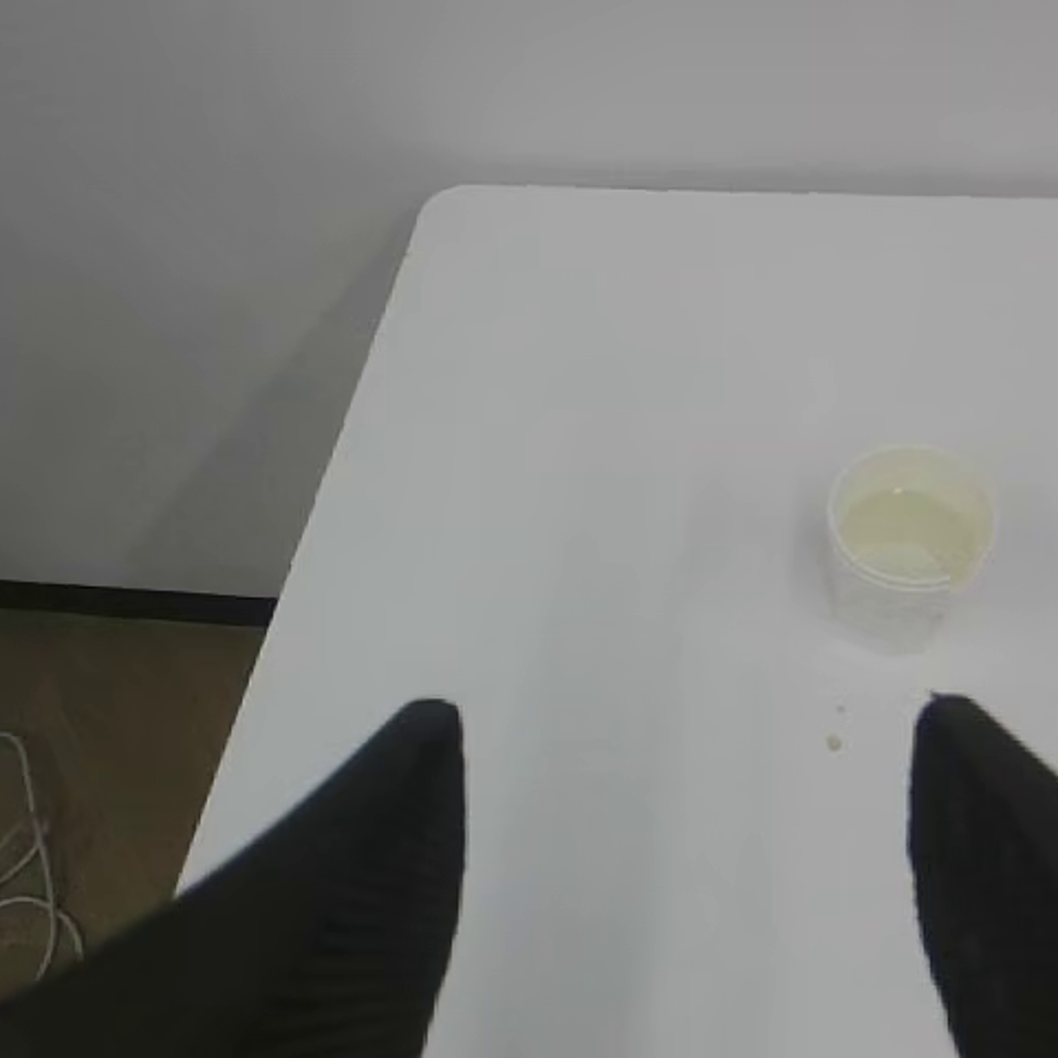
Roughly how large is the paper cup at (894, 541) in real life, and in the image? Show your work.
Real size ≈ 9.2 cm
Edges: (842, 620), (952, 458)
Size in the image = √((952 - 842)² + (620 - 458)²) = 196 px
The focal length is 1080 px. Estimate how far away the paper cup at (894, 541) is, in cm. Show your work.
Depth = focal length × real size / size in the image = 1080 × 9.2 / 196 = 50.7 cm
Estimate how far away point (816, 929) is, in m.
0.452
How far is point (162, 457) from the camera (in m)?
1.162
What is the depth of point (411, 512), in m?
0.595
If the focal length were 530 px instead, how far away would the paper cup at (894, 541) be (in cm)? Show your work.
Depth = focal length × real size / size in the image = 530 × 9.2 / 196 = 24.9 cm
